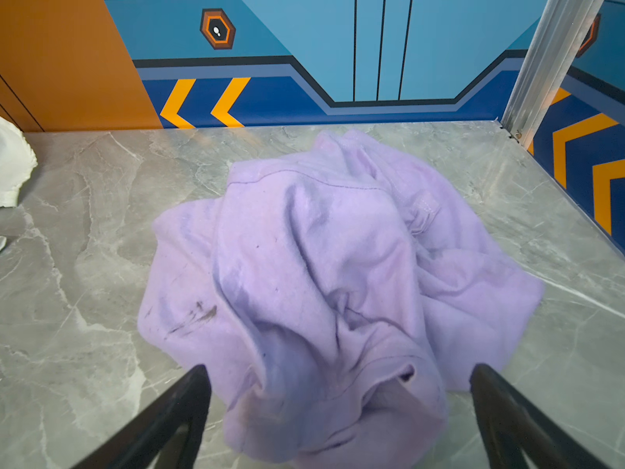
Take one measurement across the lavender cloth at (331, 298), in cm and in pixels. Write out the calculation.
Actual size ≈ 27.1 cm
Edge pixels: (222, 400), (452, 186)
Size in the image = √((452 - 222)² + (400 - 186)²) = 314 px
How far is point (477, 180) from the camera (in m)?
0.31
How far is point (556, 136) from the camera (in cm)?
38.3
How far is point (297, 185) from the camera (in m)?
0.16
